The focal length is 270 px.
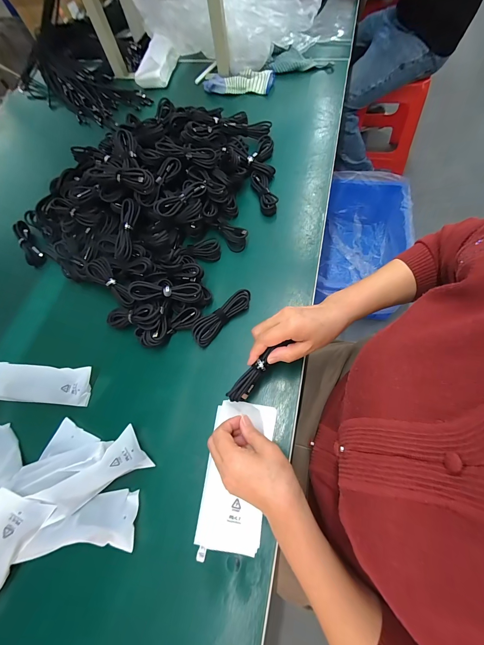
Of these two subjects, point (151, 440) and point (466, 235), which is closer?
point (466, 235)

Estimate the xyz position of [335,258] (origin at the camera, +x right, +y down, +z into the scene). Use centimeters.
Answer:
(48.4, -32.8, 135.1)

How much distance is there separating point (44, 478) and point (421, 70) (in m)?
1.905

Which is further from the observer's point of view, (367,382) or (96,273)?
(96,273)

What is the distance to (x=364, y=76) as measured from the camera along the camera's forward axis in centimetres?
112.0

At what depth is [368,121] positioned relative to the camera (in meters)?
1.669

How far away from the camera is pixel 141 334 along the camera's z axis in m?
0.431

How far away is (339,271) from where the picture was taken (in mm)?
1326

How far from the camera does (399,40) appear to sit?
1084mm

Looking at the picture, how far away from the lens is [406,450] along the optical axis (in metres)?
0.195

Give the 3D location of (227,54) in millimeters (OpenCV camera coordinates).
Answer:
(-37, -722, 712)

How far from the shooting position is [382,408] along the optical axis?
0.224m

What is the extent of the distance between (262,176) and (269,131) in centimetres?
15.6

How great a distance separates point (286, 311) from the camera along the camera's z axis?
13.56 inches

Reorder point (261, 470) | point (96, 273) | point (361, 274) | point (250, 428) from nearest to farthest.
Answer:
point (261, 470)
point (250, 428)
point (96, 273)
point (361, 274)

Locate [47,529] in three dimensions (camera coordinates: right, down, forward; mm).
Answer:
(-235, 251, 337)

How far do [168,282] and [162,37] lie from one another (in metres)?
0.757

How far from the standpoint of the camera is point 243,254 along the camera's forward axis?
500 millimetres

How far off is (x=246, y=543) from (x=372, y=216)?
1.531 metres

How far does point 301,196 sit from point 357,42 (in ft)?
4.691

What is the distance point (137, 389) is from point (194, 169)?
1.418 feet

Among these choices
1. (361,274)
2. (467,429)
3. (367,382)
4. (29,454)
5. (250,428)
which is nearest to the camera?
(467,429)

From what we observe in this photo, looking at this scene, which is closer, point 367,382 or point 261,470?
point 367,382
